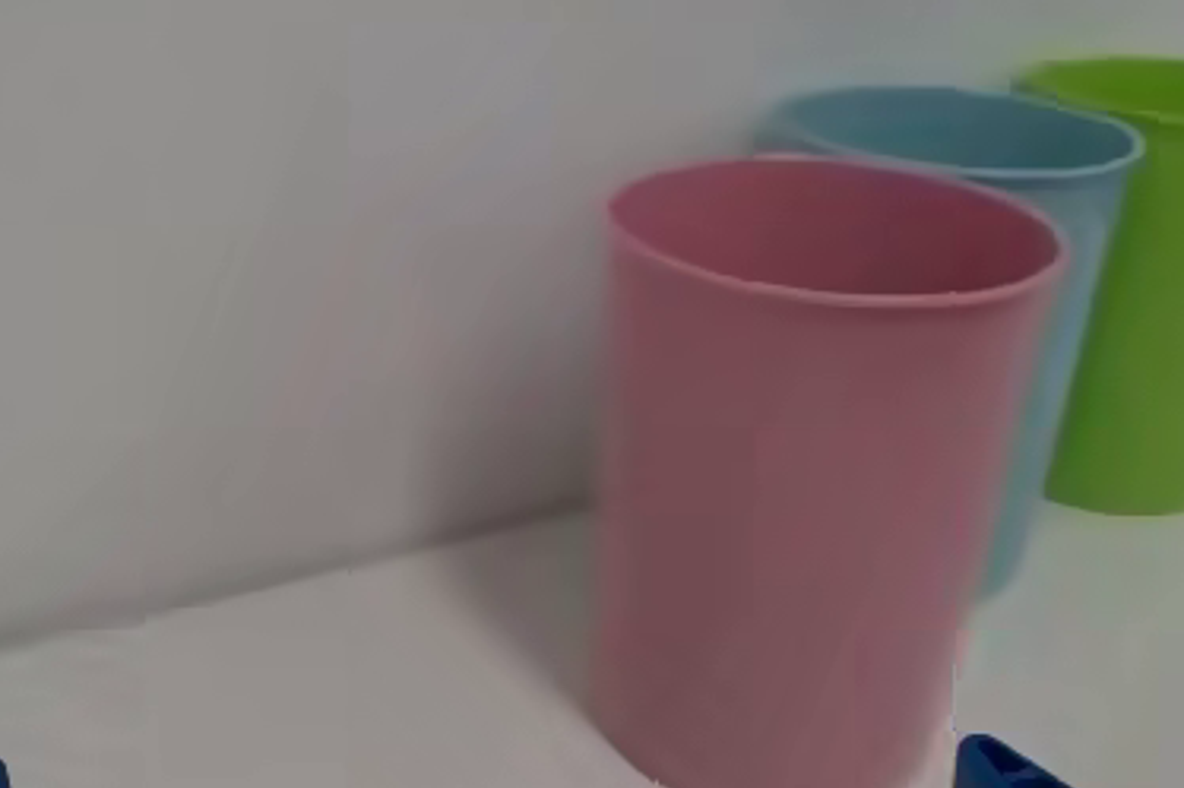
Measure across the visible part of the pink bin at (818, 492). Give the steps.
Physical span ≈ 14.6 cm
Edge pixels: (599, 480), (997, 495)
Apparent span = sqrt((997 - 599)^2 + (495 - 480)^2) = 398 px
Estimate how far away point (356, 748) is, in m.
0.528
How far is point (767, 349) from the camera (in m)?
0.395
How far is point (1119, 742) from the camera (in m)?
0.525
